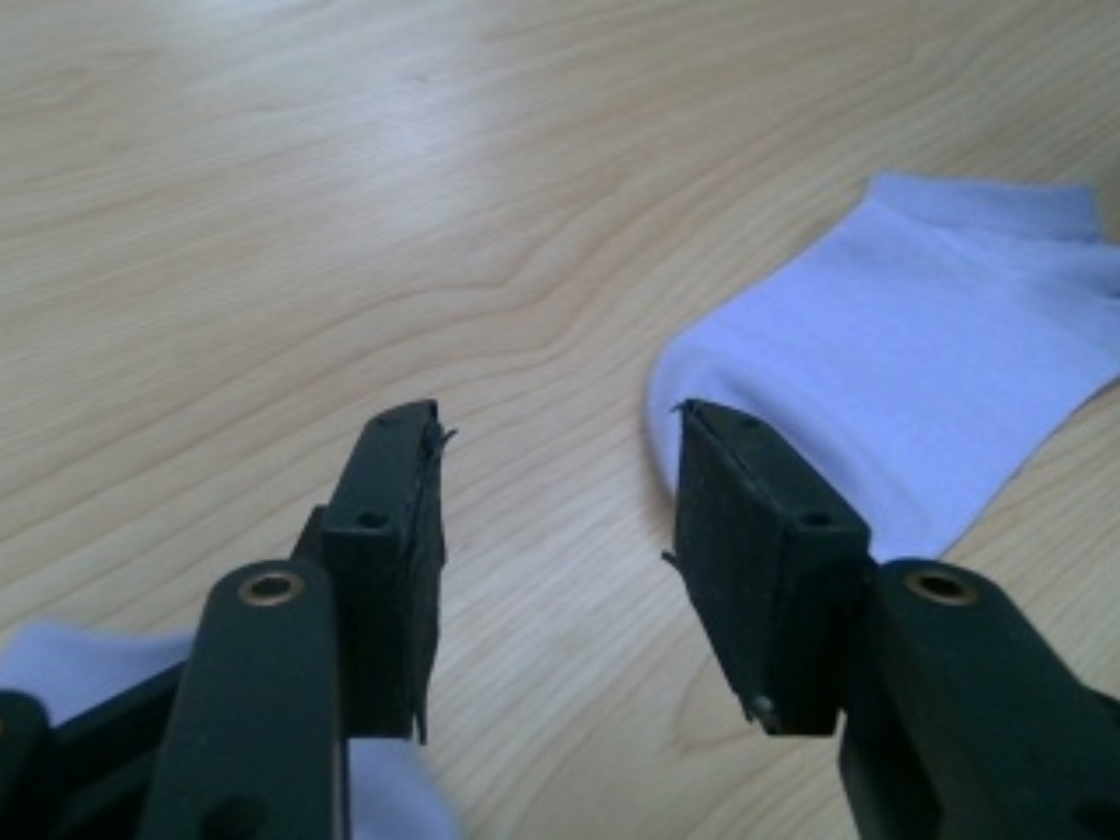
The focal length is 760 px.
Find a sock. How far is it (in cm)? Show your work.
Pixel: (918, 348)
Edge pixels: (822, 240), (1016, 465)
Size in the image = √((1016 - 822)² + (465 - 240)²) = 297 px
True size ≈ 8.4 cm
Distance = focal length · true size / size in the image = 760 · 8.4 / 297 = 21.5 cm
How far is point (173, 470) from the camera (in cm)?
17.7
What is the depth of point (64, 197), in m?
0.225
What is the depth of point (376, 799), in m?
0.139
